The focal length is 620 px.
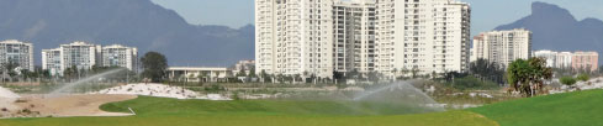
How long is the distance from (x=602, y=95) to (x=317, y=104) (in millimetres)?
40611

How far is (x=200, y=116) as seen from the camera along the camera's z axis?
1889 inches

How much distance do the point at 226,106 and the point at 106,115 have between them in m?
15.1

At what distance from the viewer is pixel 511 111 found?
149 feet

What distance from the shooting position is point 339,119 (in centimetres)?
4533

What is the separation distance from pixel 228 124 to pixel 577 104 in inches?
962

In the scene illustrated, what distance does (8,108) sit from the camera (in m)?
55.9

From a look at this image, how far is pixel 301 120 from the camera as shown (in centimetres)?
4469

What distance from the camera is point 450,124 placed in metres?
40.6

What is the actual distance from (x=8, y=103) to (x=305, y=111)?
29675 millimetres

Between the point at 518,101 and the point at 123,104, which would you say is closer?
the point at 518,101

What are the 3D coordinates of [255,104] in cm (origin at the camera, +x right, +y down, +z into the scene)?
(-504, 468, 7171)

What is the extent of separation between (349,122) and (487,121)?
30.8 feet

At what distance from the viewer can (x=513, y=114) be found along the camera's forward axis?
44.0 metres

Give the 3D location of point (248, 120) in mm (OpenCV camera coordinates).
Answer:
(-3633, 4021, 44443)

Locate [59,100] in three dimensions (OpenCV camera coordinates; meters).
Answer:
(-25.06, 3.96, 68.85)

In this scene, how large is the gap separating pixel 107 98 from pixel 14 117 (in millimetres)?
26489

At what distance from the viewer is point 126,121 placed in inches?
1690

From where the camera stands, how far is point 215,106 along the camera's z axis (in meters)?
66.6

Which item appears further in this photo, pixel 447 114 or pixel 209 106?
pixel 209 106
